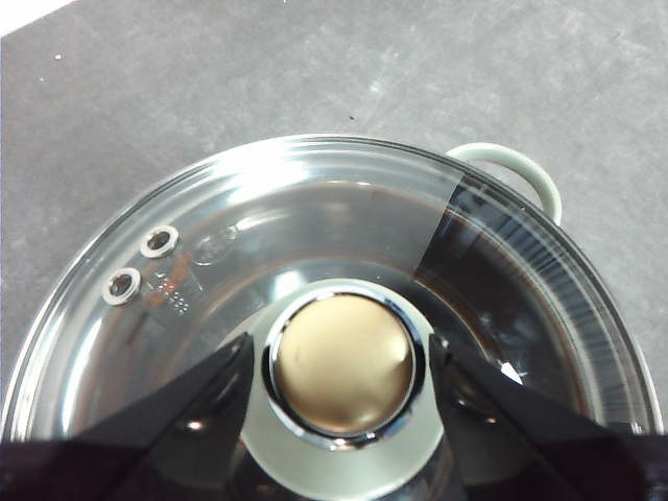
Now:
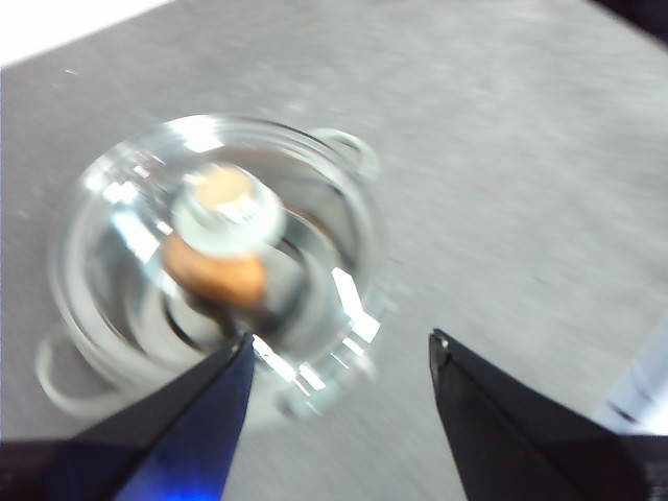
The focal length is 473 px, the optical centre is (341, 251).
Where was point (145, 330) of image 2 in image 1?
out of view
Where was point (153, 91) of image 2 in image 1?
[175, 78]
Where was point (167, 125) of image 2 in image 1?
[201, 163]
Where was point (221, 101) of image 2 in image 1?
[270, 87]
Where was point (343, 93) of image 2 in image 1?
[442, 62]
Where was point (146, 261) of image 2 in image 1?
hidden
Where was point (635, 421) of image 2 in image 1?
out of view
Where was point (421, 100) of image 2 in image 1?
[555, 66]
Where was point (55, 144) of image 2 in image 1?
[43, 168]
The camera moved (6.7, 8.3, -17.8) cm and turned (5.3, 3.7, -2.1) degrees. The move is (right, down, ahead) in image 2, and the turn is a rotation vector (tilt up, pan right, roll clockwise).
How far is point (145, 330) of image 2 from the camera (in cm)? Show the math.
Same point in image 1: out of view, so can't triangulate
Depth ~ 40.0 cm
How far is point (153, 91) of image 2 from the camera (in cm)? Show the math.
Same point in image 1: (175, 78)
Lens distortion: small
Without the rotation = (175, 78) rotated by (-5.3, -3.7, 2.1) degrees = (151, 116)
Disparity in y = 116 - 91 = 25 px
Pixels from centre = 116 - 251 = -135 px
Depth = (focal length * move down - pixels from centre * move ahead) / disparity = (473 * 8.3 - (-135) * (-17.8)) / 25 = (3925.9 - 2403) / 25 = 1522.9 / 25 = 60.9 cm
